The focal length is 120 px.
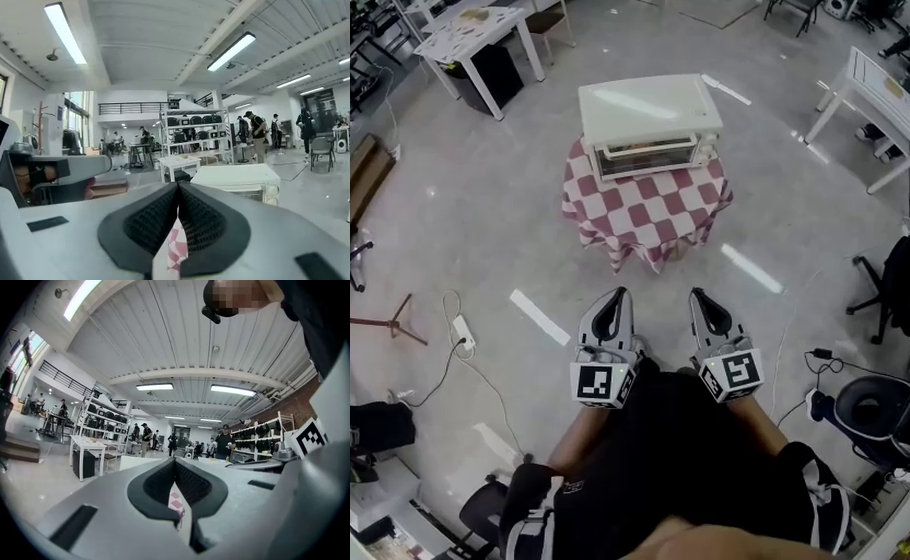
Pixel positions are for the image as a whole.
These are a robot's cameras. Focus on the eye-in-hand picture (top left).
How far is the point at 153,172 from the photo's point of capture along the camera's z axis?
3.462m

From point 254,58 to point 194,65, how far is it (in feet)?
5.396

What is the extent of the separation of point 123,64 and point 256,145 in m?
4.174

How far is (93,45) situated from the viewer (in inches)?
54.97

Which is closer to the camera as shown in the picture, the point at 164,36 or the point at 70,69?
the point at 164,36

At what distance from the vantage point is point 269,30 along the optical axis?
139.3 centimetres

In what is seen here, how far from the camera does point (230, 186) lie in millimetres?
541

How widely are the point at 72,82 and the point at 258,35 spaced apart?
4541 millimetres

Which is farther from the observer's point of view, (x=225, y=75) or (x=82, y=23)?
(x=225, y=75)

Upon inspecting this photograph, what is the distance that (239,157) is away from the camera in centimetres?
445.9

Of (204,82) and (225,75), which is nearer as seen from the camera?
(225,75)

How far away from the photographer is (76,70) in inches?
85.92

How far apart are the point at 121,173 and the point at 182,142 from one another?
1988mm

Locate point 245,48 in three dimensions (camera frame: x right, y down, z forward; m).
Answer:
(1.545, -1.947, 2.007)

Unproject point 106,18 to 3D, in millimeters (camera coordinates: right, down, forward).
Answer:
(-1007, -1642, 1116)

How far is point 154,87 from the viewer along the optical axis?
11.000 ft

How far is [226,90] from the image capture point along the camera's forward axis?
13.397ft

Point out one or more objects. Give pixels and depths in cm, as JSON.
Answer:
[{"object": "toaster oven", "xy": [239, 180], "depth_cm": 54.2}]
